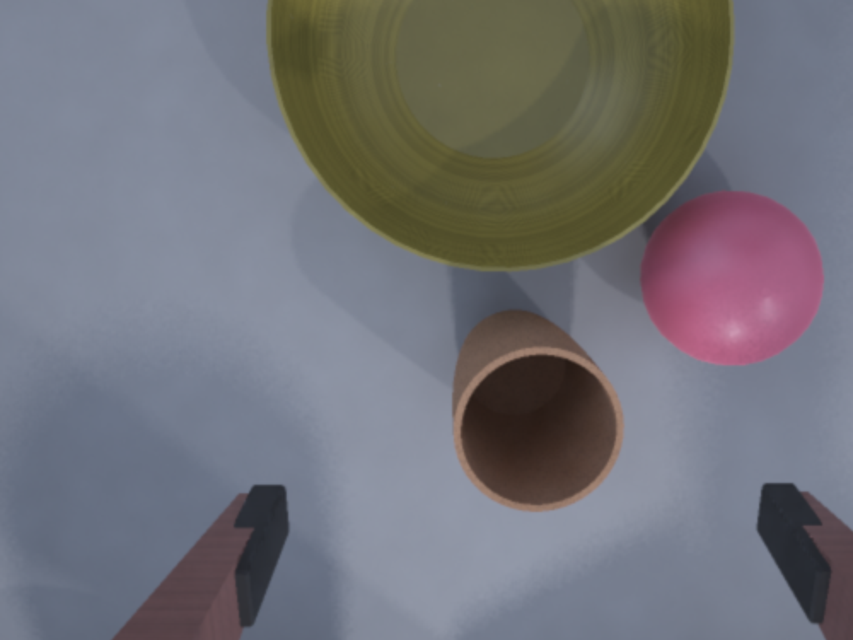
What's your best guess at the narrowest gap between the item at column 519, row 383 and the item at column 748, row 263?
29 mm
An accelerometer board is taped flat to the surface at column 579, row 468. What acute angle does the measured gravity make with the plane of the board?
0°
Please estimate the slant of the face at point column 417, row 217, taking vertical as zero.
34°
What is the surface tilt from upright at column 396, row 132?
55°
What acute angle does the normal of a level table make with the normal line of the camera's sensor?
12°
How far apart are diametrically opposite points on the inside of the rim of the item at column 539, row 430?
51 mm
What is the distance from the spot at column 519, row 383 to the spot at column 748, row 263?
111 mm
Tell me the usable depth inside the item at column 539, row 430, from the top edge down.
78 mm
